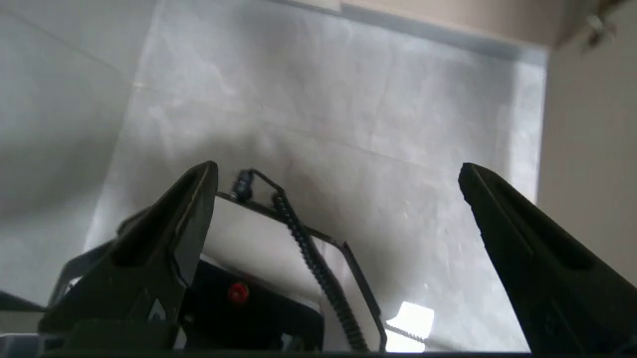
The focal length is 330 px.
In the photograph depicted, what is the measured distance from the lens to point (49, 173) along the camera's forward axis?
63.4cm

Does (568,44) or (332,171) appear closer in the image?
(568,44)

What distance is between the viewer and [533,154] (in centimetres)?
68.7

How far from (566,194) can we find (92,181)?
0.93m

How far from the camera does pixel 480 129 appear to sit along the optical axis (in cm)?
70.4

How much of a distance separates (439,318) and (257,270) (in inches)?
16.97

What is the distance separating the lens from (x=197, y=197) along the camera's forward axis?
107mm

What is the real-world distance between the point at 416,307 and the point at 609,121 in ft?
1.56

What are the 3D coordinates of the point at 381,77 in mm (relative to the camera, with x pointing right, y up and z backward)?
(148, 228, -733)

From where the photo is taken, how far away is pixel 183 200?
0.10m

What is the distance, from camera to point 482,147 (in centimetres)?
70.1

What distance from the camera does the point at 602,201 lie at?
410 millimetres

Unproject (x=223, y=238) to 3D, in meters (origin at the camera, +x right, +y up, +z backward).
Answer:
(-0.140, -0.091, -0.487)

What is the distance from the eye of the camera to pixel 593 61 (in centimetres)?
46.6

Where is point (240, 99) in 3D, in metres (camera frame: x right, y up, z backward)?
(-0.179, 0.183, -0.762)

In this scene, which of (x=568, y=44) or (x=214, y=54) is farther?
(x=214, y=54)

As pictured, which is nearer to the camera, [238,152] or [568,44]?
[568,44]

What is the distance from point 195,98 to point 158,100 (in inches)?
3.62

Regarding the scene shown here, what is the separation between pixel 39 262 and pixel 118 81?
1.390 ft

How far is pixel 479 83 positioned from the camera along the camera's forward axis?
711 millimetres

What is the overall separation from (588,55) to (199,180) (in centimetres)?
60.5
